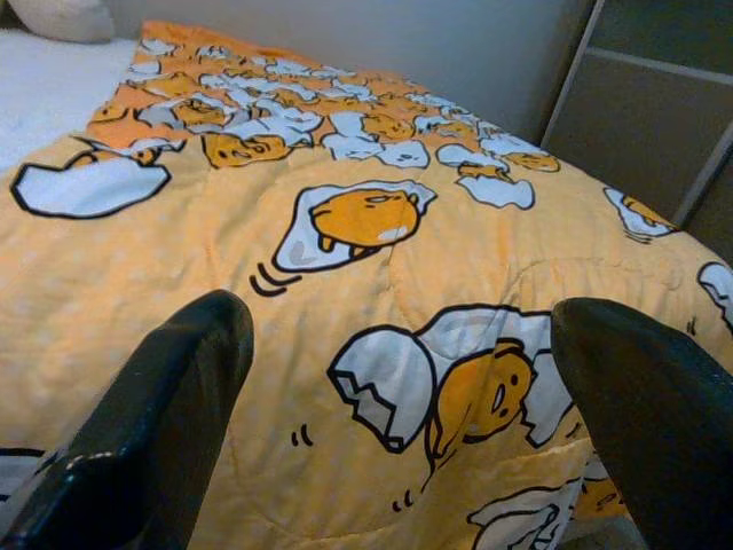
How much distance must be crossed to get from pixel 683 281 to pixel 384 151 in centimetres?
43.8

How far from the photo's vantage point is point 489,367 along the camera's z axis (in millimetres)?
447

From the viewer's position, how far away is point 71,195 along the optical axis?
408 mm

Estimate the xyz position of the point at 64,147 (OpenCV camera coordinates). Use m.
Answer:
(-0.308, -0.128, 0.471)

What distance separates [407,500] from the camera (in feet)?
1.404

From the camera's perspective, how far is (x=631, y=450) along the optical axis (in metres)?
0.079

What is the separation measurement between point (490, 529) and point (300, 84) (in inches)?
36.64

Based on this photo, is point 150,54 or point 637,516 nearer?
point 637,516

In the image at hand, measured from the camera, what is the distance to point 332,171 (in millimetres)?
597

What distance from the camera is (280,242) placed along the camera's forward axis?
1.419 feet

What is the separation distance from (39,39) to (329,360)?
109.0cm

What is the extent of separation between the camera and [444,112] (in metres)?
1.057

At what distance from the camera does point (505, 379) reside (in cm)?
45.8

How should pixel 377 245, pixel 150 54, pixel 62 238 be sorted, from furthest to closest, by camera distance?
pixel 150 54 → pixel 377 245 → pixel 62 238

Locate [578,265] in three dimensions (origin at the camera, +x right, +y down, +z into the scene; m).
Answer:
(0.245, -0.008, 0.536)

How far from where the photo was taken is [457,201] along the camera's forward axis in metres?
0.598

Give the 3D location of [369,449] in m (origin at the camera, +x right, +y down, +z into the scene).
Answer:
(0.002, 0.155, 0.405)

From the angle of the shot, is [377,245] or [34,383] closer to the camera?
[34,383]

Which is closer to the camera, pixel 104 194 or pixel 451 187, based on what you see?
pixel 104 194

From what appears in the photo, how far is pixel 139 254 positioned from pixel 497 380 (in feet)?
1.138

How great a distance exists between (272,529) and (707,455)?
0.412 metres

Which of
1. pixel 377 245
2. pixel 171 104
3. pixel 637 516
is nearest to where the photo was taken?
pixel 637 516

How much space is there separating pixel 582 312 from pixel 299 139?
64.7 cm
